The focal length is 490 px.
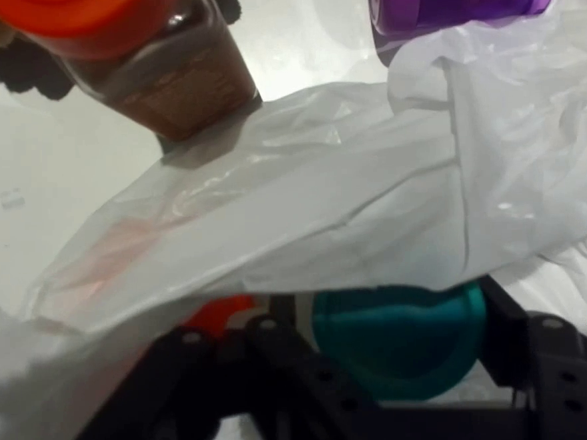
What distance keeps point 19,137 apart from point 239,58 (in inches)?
4.57

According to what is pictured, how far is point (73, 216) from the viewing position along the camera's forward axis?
0.214 meters

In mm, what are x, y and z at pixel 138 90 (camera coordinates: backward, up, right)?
(-134, 35, -42)

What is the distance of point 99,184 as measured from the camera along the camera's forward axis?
21.3 centimetres

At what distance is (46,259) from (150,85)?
0.118 meters

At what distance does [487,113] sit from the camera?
0.149 m

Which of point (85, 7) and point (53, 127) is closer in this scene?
point (85, 7)

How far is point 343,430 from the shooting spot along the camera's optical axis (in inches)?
3.11

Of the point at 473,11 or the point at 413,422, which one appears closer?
the point at 413,422

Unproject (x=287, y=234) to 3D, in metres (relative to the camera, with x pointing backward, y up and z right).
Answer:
(-0.136, -0.004, -0.002)

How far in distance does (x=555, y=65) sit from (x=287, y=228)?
0.328 ft

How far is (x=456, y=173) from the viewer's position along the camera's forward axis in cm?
14.2

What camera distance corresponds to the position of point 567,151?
0.145 metres

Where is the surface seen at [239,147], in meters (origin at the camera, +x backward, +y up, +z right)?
(-0.184, 0.027, -0.020)

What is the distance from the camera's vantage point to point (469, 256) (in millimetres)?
139

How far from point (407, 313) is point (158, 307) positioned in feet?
0.241

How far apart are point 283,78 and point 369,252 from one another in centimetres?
10.1

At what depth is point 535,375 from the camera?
95mm

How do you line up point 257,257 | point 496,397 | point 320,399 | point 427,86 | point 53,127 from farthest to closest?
point 53,127 → point 496,397 → point 427,86 → point 257,257 → point 320,399

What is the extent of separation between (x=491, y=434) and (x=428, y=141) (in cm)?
8.6

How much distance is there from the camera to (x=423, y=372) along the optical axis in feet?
0.487

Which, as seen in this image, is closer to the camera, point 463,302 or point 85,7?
point 85,7

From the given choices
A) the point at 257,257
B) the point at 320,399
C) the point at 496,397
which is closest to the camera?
the point at 320,399
